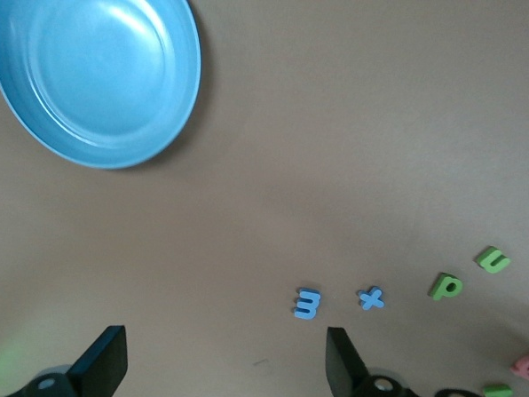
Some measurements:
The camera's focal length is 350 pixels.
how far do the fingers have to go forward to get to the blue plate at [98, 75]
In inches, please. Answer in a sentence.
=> The approach depth from the fingertips to the blue plate at [98, 75] is about 7 inches.
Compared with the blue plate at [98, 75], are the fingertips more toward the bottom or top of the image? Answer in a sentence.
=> The fingertips are nearer the bottom of the image than the blue plate at [98, 75].
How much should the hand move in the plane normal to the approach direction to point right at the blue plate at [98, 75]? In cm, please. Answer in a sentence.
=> Move the gripper 14 centimeters to the left and 19 centimeters up.
